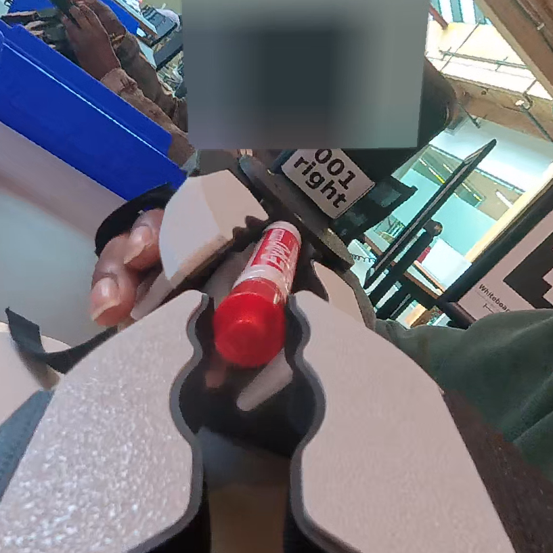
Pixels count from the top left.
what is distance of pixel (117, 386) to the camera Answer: 3.6 in
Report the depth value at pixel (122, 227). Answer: 10.4 in
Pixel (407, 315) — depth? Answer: 148.3 in
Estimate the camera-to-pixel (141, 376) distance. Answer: 3.7 in
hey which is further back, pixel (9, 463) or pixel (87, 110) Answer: Pixel (87, 110)
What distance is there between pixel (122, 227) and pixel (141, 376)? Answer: 7.1 in
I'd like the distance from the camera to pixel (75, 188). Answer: 22.7 in
